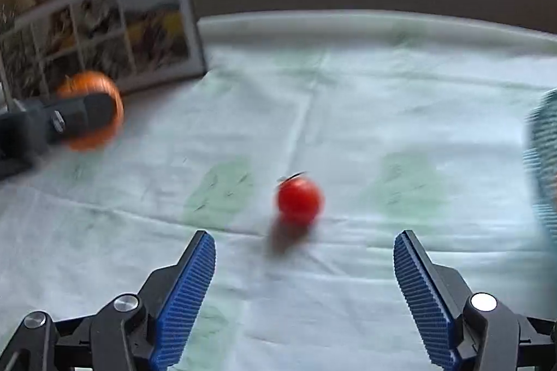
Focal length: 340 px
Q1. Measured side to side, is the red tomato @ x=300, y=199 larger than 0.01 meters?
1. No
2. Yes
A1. 2

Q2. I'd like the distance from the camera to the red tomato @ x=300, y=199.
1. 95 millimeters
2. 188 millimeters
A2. 2

